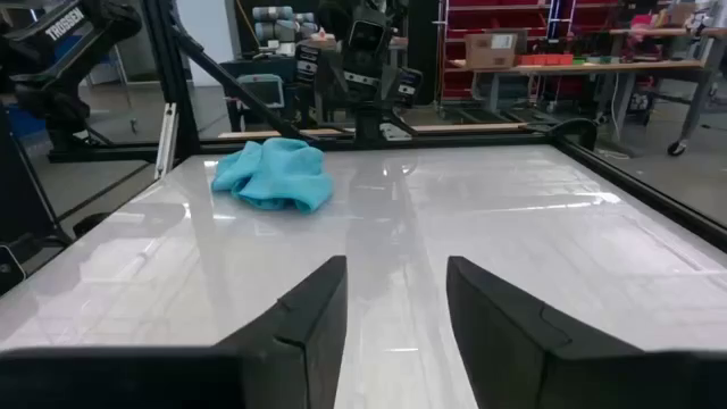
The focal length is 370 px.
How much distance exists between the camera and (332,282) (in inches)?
3.30

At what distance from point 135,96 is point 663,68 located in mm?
5616

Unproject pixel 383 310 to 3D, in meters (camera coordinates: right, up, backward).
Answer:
(0.016, -0.091, -0.318)

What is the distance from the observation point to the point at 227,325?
30.8 centimetres

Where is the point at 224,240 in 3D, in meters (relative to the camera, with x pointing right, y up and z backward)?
(-0.166, -0.041, -0.433)

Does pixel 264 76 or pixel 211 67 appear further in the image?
pixel 264 76

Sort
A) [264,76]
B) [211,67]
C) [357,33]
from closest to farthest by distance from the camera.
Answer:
1. [357,33]
2. [211,67]
3. [264,76]

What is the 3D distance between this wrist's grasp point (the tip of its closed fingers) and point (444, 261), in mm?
281

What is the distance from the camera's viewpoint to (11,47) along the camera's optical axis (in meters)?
0.594

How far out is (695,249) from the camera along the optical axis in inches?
14.92

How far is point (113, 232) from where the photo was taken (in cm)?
45.2

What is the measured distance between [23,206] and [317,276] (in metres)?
2.550

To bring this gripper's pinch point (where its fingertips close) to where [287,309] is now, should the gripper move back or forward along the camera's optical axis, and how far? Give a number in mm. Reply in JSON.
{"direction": "back", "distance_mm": 39}

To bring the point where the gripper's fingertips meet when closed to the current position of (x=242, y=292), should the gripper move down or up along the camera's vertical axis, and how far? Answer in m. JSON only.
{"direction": "down", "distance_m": 0.064}

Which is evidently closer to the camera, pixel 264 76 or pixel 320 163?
pixel 320 163

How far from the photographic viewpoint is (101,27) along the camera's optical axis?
26.14 inches

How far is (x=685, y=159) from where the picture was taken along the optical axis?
8.650ft

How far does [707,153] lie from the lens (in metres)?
2.707

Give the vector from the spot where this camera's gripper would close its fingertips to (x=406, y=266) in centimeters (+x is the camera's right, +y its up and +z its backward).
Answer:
(3.1, -4.4, -26.5)

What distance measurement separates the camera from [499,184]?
1.781 feet

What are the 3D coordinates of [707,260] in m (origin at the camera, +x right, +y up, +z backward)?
(0.342, -0.055, -0.363)

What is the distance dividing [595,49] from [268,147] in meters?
3.439

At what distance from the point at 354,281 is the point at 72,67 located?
0.684 meters

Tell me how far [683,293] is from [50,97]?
94.5 cm

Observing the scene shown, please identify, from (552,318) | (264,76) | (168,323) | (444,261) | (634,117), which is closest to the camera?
(552,318)

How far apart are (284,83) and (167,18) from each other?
189.2 centimetres

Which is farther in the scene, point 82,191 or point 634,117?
point 634,117
